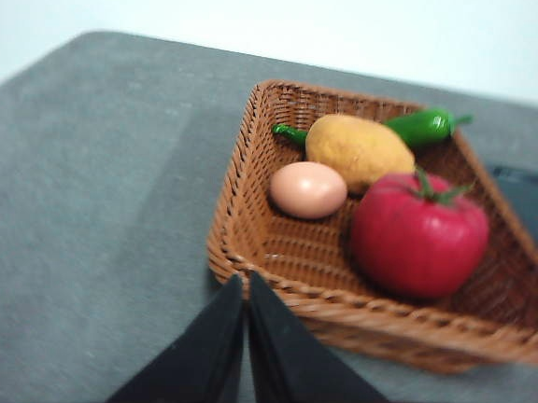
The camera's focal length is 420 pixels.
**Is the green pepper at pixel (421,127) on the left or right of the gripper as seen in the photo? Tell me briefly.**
Should be right.

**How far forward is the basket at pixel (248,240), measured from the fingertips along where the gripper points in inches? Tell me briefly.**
5.3 in ahead.

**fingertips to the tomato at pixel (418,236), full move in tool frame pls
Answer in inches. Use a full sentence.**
It's 3.8 in to the right, 1.6 in down and 4.4 in forward.

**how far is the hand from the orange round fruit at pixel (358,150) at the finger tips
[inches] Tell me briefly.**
Approximately 9.3 in.

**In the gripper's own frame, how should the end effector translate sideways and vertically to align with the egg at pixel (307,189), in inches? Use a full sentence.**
Move the gripper 1.7 in to the right and 1.6 in down.

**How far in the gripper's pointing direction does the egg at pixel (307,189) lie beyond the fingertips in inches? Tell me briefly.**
Approx. 7.2 in.

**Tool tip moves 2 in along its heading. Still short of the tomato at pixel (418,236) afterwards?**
yes

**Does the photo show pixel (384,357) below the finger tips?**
Yes.

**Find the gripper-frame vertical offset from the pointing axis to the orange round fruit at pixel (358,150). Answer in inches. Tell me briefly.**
It's 0.9 in down in the gripper's frame.

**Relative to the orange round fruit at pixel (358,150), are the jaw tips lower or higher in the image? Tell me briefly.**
The jaw tips are lower in the image.

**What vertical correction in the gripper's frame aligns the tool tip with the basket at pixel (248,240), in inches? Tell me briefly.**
The gripper should go 2.2 in down.

